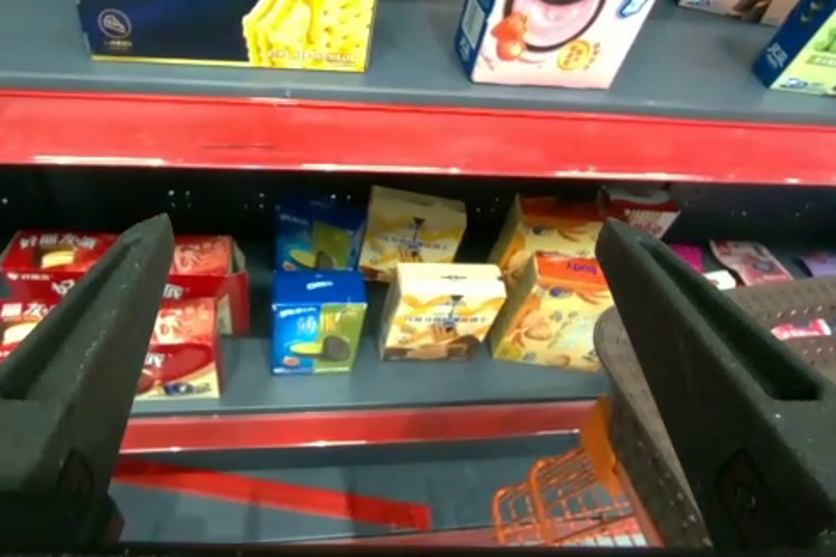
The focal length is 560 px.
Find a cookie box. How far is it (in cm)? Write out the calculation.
Pixel: (445, 299)
Edges: (383, 311), (496, 311)
Apparent span = 496 - 383 = 113 px
Real span ≈ 11.8 cm
Distance from the camera = focal length · real span / apparent span = 560 · 11.8 / 113 = 58.5 cm
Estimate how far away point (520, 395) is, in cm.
64.5
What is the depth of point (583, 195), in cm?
69.8
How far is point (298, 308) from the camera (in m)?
0.52
